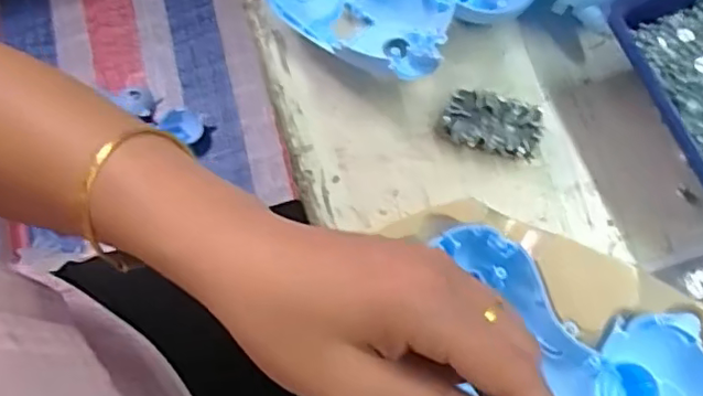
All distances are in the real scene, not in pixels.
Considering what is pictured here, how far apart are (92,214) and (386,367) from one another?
0.440 feet

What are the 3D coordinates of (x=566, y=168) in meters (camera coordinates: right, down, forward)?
(0.121, -0.017, 0.354)

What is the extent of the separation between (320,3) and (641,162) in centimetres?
21.3

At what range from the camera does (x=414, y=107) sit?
380 millimetres

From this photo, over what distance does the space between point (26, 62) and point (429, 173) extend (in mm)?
210

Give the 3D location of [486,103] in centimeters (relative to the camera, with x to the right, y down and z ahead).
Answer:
(7.6, -5.3, 35.7)

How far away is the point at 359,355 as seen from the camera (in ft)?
0.708

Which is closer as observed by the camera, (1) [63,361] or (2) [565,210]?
(1) [63,361]

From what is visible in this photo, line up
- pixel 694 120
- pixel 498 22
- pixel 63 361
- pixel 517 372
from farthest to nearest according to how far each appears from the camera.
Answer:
pixel 498 22
pixel 694 120
pixel 63 361
pixel 517 372

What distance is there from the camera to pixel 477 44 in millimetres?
382

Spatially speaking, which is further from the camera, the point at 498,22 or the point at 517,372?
the point at 498,22

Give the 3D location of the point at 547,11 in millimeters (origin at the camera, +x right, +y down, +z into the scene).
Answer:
(112, -106, 362)

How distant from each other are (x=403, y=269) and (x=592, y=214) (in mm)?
175

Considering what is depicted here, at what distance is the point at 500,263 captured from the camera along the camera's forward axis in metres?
0.298

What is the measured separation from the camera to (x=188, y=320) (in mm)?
518

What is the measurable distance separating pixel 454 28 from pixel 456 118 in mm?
64

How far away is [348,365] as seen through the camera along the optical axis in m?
0.216

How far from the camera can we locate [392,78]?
381mm

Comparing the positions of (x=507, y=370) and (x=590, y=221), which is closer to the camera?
(x=507, y=370)

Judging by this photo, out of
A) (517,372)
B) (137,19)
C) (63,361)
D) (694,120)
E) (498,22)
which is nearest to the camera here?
(517,372)

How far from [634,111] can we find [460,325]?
22.6cm

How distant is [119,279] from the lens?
0.520 metres

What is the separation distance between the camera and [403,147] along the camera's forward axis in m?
0.367
